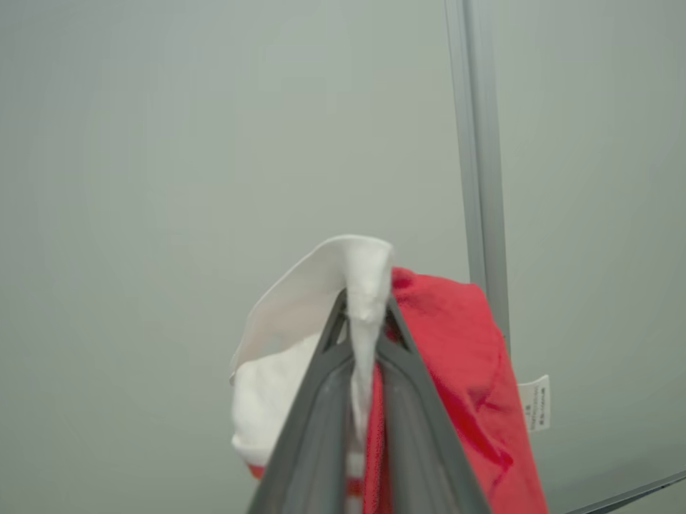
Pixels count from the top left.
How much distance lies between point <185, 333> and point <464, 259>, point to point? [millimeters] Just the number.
405
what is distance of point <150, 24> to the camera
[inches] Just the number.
16.5
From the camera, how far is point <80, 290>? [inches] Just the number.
17.8
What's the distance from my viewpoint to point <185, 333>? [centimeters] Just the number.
48.1
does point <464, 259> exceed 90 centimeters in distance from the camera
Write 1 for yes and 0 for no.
0
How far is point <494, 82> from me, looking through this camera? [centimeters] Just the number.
49.1
